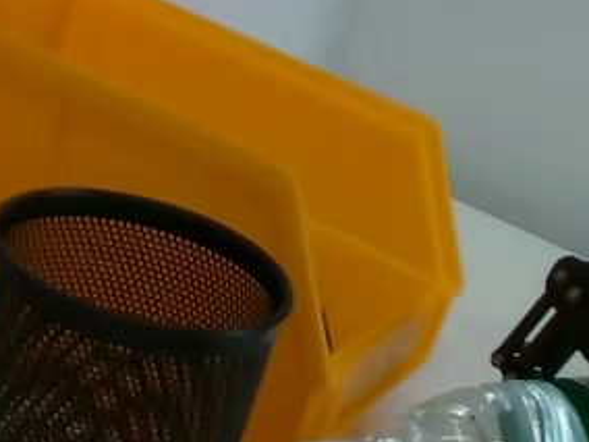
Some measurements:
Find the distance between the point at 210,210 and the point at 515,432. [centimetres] 12.4cm
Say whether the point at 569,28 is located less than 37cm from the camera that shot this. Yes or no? no
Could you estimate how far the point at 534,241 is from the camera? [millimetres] 814mm
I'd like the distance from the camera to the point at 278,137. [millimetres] 536mm
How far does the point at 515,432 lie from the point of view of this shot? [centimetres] 41.3cm
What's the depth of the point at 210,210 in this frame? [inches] 16.2in
